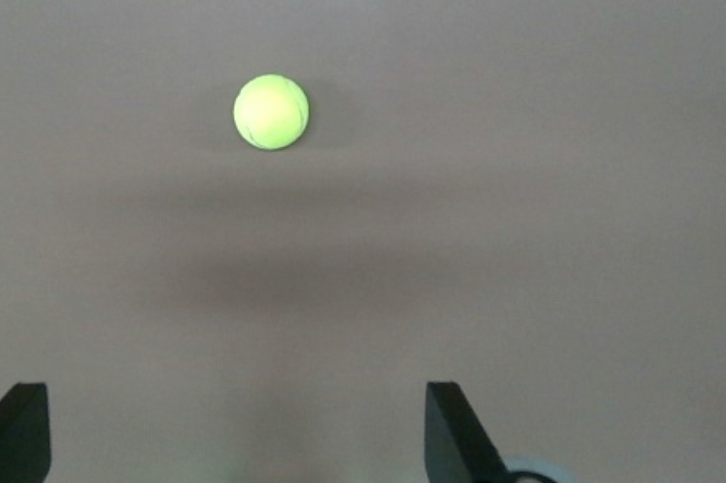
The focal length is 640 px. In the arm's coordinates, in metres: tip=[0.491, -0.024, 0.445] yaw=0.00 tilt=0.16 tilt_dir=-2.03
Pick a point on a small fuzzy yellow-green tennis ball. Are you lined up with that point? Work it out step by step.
Small fuzzy yellow-green tennis ball: at (269, 112)
Spot straight below the gripper: (302, 116)
Error right in the picture ≈ -0.029 m
Error up in the picture ≈ 0.005 m
Picture right, in the arm's axes = (cos(yaw), sin(yaw)) = (cos(0.00), sin(0.00)) = (1.000, 0.000)
Picture up, in the arm's axes = (-sin(yaw), cos(yaw)) = (0.000, 1.000)
Move = error right · picture right + error up · picture up = -0.029 · (1.000, 0.000) + 0.005 · (0.000, 1.000) = (-0.029, 0.005) m
Goal = tip + move = (0.491, -0.024) + (-0.029, 0.005) = (0.462, -0.019) m
Distance to move = √((-0.029)² + 0.005²) = 0.029 m
Lined up (within 0.02 m)? 0.029 ≥ 0.02, so no
